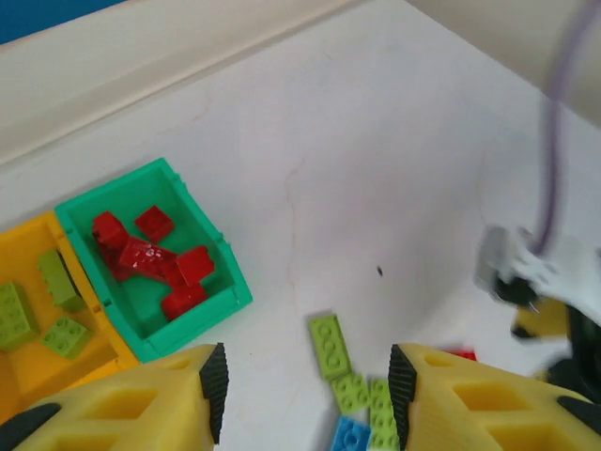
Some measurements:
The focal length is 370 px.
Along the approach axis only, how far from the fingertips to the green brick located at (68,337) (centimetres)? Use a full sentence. The remaining forward travel before the fingers are even with the green brick located at (68,337) is 20.5cm.
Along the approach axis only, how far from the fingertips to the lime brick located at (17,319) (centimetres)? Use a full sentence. The remaining forward travel before the fingers are even with the lime brick located at (17,319) is 21.6cm.
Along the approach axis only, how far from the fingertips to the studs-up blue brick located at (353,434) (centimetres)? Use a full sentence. The remaining forward travel before the fingers are even with the studs-up blue brick located at (353,434) is 15.3cm.
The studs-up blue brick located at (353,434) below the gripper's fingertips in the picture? Yes.
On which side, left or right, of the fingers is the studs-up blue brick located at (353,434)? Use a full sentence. To bring the tool in line with the studs-up blue brick located at (353,434), nudge it right.
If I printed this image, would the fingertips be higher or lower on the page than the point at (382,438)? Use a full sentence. In the image, the fingertips appear higher than the point at (382,438).
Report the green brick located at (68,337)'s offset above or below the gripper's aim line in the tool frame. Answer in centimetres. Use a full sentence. The gripper's vertical error to the green brick located at (68,337), expressed in its own frame, is 18.4cm down.
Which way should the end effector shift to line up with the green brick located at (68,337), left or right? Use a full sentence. To center on the green brick located at (68,337), the arm must translate left.
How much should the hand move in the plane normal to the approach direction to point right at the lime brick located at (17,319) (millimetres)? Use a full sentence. The in-plane displacement from the gripper axis to the lime brick located at (17,319) amounts to 286mm left and 171mm down.
